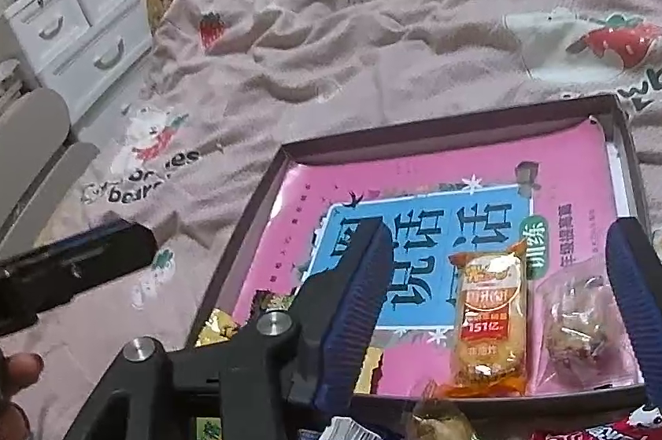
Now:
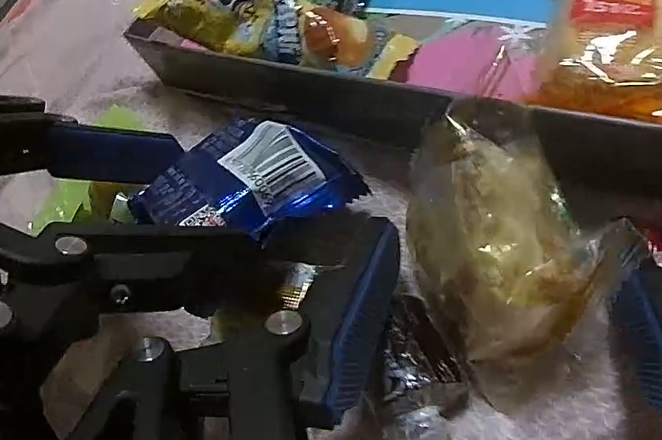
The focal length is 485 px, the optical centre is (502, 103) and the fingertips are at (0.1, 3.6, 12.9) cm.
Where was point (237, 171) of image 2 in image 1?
out of view
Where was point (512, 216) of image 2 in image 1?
out of view
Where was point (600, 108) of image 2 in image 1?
[487, 388]
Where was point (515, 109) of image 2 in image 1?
[444, 402]
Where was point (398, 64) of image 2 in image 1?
[374, 370]
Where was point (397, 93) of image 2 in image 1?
[379, 403]
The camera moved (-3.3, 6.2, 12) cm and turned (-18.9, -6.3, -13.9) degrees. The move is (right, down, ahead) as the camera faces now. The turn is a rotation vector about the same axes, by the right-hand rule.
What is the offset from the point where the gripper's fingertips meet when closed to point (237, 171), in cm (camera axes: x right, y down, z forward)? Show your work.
Match in image 1: out of view, so can't triangulate
Estimated depth ≈ 11.7 cm
Right of the camera ≈ -7.2 cm
Down from the camera ≈ 1.9 cm
From the fingertips = (right, down, depth) - fingertips = (-7.2, 1.9, 11.7) - (0.1, 3.6, 12.9) = (-7.3, -1.7, -1.2) cm
Would the fingertips close on that exact spot? no
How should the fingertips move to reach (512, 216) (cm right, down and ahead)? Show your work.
Match in image 1: out of view, so can't triangulate
Estimated depth ≈ 10.0 cm
Right of the camera = (x - centre x) · depth / focal length = (512 - 502) · 10.0 / 485 = 0.2 cm
Down from the camera = (y - centre y) · depth / focal length = (216 - 103) · 10.0 / 485 = 2.3 cm
From the fingertips = (right, down, depth) - fingertips = (0.2, 2.3, 10.0) - (0.1, 3.6, 12.9) = (0.1, -1.3, -2.9) cm
Would the fingertips close on that exact spot? no
